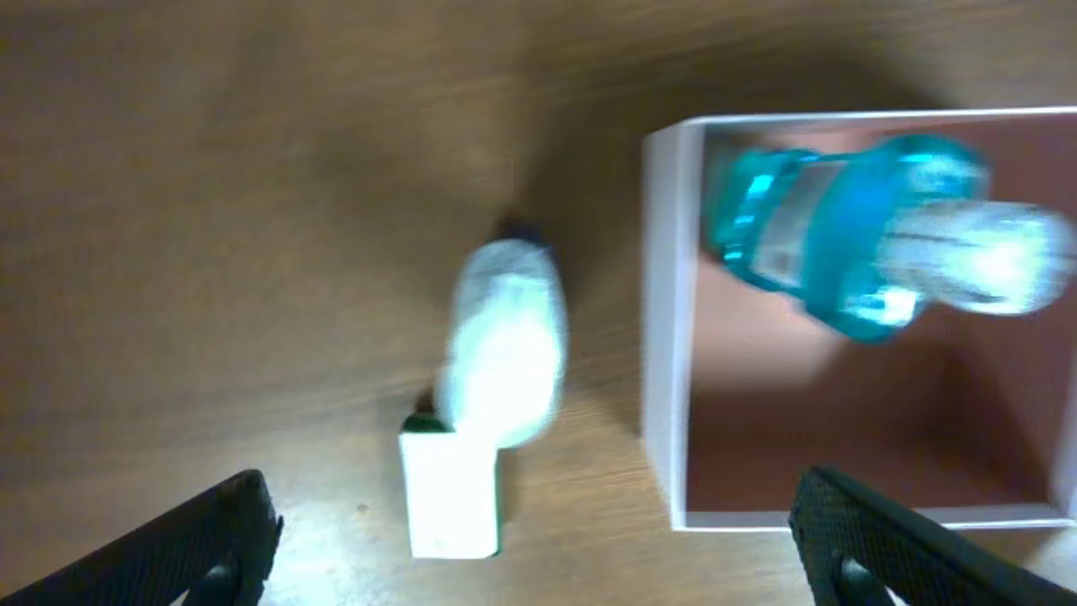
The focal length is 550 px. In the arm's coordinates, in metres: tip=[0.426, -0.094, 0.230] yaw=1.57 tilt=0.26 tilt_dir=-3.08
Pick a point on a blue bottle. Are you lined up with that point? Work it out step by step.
Blue bottle: at (865, 229)
Where the gripper would land: (544, 340)
Error right in the picture ≈ 0.110 m
Error up in the picture ≈ 0.041 m
Picture right, in the arm's axes = (cos(yaw), sin(yaw)) = (cos(1.57), sin(1.57)) = (0.001, 1.000)
Picture up, in the arm's axes = (-sin(yaw), cos(yaw)) = (-1.000, 0.001)
Move = error right * picture right + error up * picture up = 0.110 * (0.001, 1.000) + 0.041 * (-1.000, 0.001) = (-0.041, 0.110) m
Target = tip + move = (0.426, -0.094) + (-0.041, 0.110) = (0.385, 0.016) m
Length of the move = sqrt((-0.041)^2 + 0.110^2) = 0.117 m
Lined up (within 0.02 m)? 0.117 >= 0.02, so no
